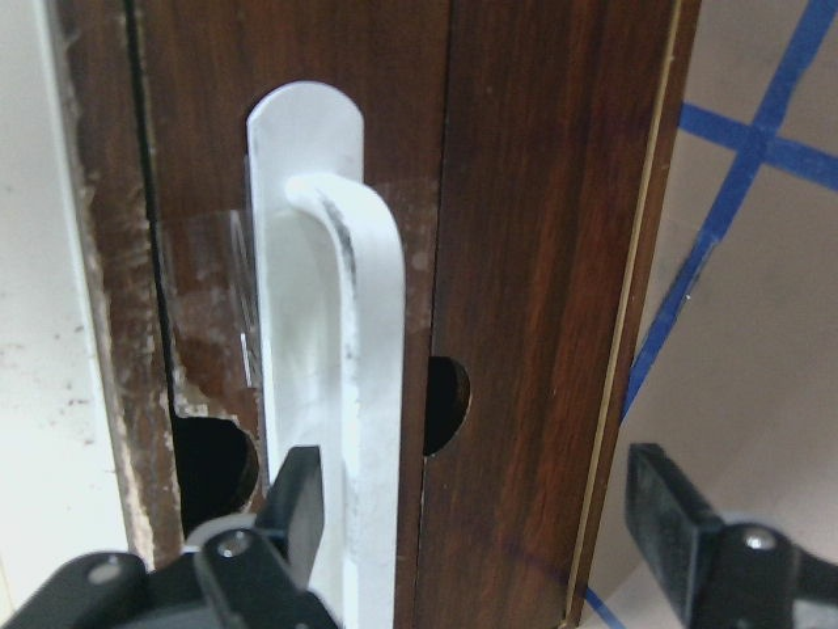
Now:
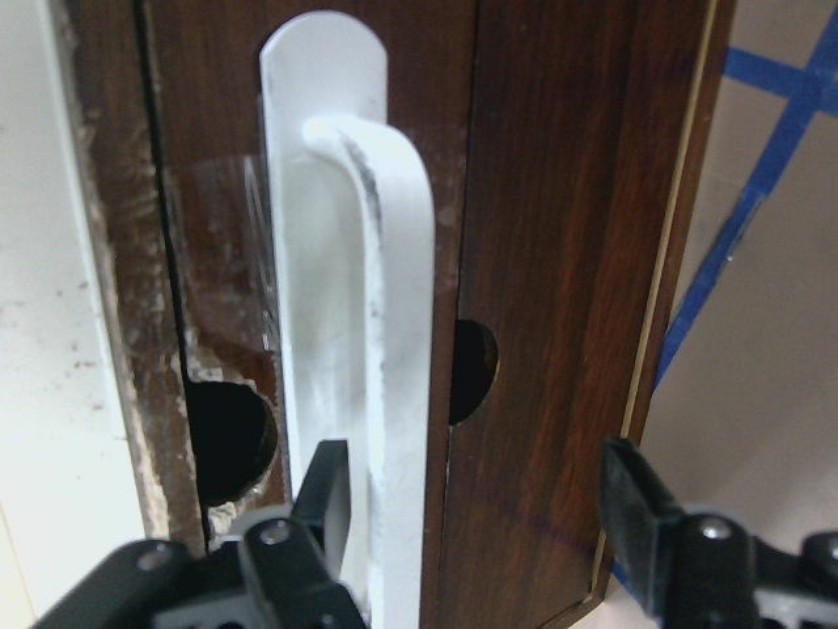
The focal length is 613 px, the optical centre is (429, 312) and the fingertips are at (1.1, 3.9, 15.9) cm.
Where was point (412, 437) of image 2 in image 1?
[385, 468]
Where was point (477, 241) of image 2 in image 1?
[448, 283]
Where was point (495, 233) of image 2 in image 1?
[466, 276]
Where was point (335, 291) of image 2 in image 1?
[315, 333]
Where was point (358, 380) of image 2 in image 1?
[334, 416]
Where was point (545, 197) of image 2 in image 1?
[512, 241]
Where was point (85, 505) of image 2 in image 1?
[74, 535]
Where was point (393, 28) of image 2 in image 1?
[369, 95]
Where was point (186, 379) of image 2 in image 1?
[173, 415]
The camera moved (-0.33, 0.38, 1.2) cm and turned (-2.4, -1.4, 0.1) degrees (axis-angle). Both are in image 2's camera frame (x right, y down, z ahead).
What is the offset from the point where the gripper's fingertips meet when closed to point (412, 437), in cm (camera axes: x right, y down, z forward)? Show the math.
Same point in image 1: (385, 468)
Lens distortion: small, but the shift is too small to rely on once the turn is undone
Depth by eye ≈ 14.1 cm
Right of the camera = (x - centre x) · depth / focal length = (412 - 429) · 14.1 / 613 = -0.4 cm
Down from the camera = (y - centre y) · depth / focal length = (437 - 312) · 14.1 / 613 = 2.9 cm
From the fingertips = (right, down, depth) - fingertips = (-0.4, 2.9, 14.1) - (1.1, 3.9, 15.9) = (-1.5, -1.0, -1.8) cm
Between the fingers? maybe
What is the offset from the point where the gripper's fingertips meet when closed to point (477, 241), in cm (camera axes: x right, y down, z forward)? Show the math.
Same point in image 1: (448, 283)
Lens distortion: small
Corrected for the turn = (448, 283) rotated by (2.4, 1.4, -0.1) degrees = (463, 257)
Disparity in y = 257 - 241 = 16 px
Pixels from centre = 257 - 312 = -55 px
Depth = (focal length · move down - pixels from centre · move ahead) / disparity = (613 · 0.38 - (-55) · 1.2) / 16 = (232.94 - (-66)) / 16 = 298.94 / 16 = 18.7 cm
Right of the camera = (x - centre x) · depth / focal length = (477 - 429) · 18.7 / 613 = 1.5 cm
Down from the camera = (y - centre y) · depth / focal length = (241 - 312) · 18.7 / 613 = -2.2 cm
From the fingertips = (right, down, depth) - fingertips = (1.5, -2.2, 18.7) - (1.1, 3.9, 15.9) = (0.4, -6.1, 2.8) cm
Between the fingers? no
